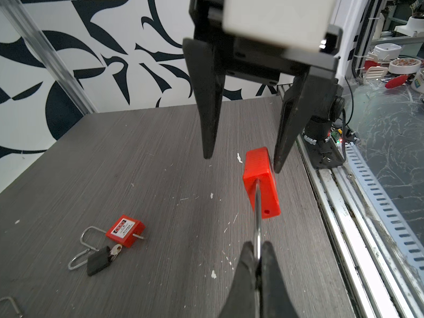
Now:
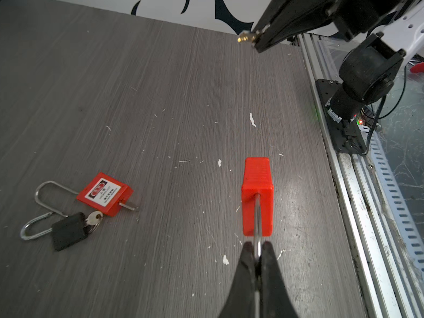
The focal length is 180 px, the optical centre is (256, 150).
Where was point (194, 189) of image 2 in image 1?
[190, 219]
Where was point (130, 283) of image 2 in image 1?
[136, 298]
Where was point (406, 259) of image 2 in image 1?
[398, 258]
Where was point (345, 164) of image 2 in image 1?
[324, 178]
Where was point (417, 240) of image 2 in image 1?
[411, 237]
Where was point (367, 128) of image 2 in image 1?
[347, 144]
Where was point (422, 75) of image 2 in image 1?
[401, 87]
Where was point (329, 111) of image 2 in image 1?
[305, 137]
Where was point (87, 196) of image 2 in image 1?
[112, 232]
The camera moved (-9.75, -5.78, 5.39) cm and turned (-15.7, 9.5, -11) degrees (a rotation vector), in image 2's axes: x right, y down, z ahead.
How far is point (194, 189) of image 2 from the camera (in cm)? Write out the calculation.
Match in image 1: (190, 219)
Lens distortion: small, but non-square pixels can throw off triangulation
Depth ≈ 27.7 cm
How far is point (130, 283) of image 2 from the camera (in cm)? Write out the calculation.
Match in image 1: (136, 298)
Lens distortion: small, but non-square pixels can throw off triangulation
Depth ≈ 21.1 cm
